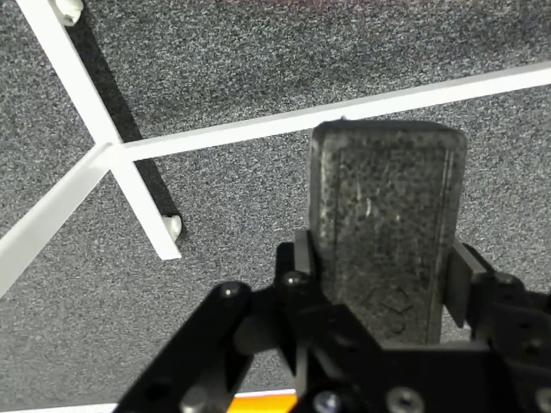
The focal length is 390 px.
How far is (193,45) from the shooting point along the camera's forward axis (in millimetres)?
891

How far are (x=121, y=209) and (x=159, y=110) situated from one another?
1.162 ft

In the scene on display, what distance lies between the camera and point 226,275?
4.296 ft

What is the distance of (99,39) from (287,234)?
27.33 inches

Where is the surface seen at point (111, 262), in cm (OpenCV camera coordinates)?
(-53.3, 18.3, 131.1)

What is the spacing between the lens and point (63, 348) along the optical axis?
5.291 ft

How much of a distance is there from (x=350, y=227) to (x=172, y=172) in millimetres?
1001

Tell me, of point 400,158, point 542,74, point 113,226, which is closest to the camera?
point 400,158

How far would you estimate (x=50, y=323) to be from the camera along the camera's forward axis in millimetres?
1521

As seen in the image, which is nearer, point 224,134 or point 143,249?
point 224,134

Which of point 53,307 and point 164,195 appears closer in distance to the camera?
point 164,195

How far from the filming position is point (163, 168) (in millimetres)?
1086

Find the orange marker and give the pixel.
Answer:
(260, 402)

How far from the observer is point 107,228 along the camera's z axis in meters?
1.225

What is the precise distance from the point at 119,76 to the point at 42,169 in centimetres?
38.3

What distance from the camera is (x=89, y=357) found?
164.1 centimetres

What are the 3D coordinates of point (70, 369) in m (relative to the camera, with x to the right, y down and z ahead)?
(-0.861, 0.688, 1.701)

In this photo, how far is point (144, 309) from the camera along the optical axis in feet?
4.718
